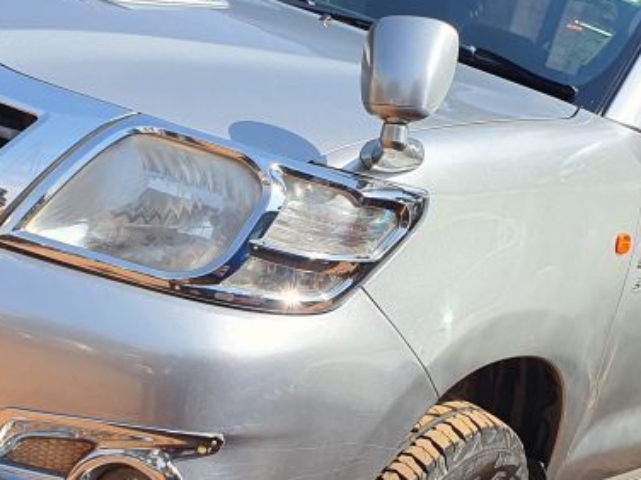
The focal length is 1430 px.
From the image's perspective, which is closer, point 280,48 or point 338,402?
point 338,402

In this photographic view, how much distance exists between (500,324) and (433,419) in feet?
0.64

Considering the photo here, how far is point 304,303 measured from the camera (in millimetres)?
1950

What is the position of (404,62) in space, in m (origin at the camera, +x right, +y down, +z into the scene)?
(0.12, -0.26, 2.13)

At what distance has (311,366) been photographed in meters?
1.93

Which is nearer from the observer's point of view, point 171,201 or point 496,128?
point 171,201

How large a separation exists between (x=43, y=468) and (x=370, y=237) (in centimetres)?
56

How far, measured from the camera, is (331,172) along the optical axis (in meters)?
2.03

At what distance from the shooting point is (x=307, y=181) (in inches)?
79.3

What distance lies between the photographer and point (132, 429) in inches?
73.0

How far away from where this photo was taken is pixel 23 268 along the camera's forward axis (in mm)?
1904

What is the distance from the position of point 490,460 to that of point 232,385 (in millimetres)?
704

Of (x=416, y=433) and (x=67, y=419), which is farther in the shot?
(x=416, y=433)

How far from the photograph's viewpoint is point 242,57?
2380 millimetres

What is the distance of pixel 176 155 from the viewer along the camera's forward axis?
6.58 ft

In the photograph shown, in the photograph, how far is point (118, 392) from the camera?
185 cm

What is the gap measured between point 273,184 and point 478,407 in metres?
0.74

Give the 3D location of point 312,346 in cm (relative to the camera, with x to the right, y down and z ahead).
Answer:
(-1, 14, 194)

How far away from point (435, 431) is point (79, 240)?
68 cm

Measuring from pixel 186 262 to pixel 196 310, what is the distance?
9 centimetres

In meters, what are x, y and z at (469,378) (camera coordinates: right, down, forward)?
(0.26, 0.24, 2.53)
